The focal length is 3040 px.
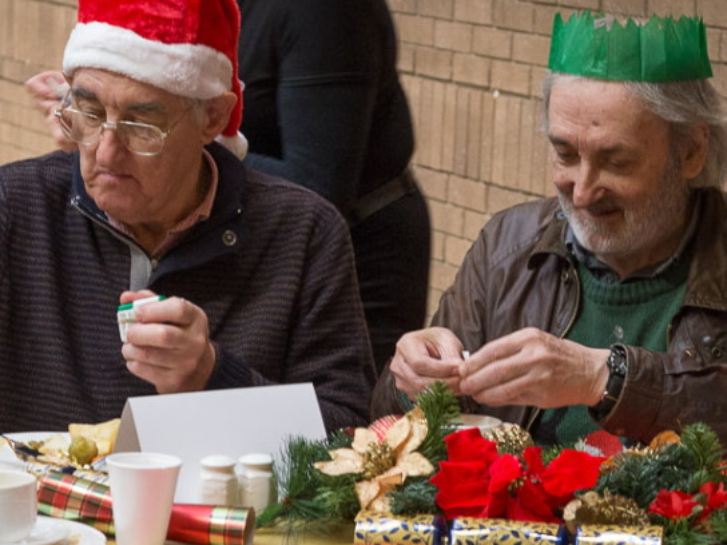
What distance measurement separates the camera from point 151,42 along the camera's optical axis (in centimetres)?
548

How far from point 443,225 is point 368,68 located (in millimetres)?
6460

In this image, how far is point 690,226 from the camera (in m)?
5.91

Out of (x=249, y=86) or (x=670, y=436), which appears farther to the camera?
(x=249, y=86)

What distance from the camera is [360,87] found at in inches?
258

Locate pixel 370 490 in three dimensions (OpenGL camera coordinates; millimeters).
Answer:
(10, -300, -4179)

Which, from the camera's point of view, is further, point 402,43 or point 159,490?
point 402,43

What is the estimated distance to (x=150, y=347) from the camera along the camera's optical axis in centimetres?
499

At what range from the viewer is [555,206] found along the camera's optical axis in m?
6.20

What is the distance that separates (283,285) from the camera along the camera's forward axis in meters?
5.75

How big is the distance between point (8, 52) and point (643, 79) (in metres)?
14.4

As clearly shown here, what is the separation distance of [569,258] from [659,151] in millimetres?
334

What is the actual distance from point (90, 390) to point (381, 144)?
1556 mm

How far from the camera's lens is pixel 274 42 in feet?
21.6

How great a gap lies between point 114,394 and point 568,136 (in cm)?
99

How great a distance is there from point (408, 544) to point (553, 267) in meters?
2.16

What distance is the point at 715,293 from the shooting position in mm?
5731

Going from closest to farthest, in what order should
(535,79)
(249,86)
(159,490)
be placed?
1. (159,490)
2. (249,86)
3. (535,79)

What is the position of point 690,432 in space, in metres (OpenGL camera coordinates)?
(0.46, -0.23, -4.32)

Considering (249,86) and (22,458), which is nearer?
(22,458)

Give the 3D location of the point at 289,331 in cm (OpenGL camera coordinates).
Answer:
(-14, -11, -576)

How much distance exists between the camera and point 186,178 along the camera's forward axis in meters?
5.66

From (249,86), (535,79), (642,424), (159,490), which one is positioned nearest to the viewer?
(159,490)
